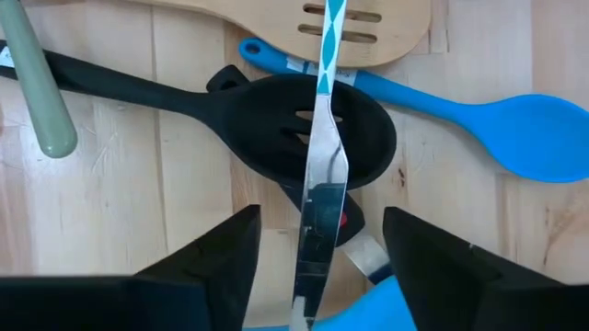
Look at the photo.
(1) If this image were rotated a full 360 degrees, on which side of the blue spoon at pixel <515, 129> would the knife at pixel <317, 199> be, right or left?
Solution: left
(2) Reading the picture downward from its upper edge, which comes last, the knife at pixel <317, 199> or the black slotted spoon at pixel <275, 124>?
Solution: the knife
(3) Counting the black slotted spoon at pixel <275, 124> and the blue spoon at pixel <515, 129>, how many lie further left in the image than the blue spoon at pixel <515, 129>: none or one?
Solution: one
